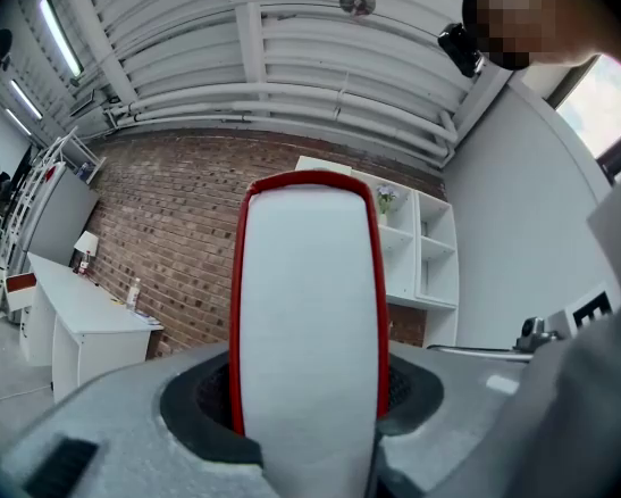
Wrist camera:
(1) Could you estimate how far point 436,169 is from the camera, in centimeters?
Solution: 150.6 centimeters
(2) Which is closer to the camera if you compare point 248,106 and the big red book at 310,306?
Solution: The big red book at 310,306
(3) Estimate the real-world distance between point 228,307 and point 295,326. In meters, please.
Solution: 1.025 meters
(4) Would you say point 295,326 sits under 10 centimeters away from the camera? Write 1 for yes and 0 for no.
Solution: 1
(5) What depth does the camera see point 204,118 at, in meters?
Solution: 1.297 meters
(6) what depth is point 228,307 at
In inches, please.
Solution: 36.0 inches
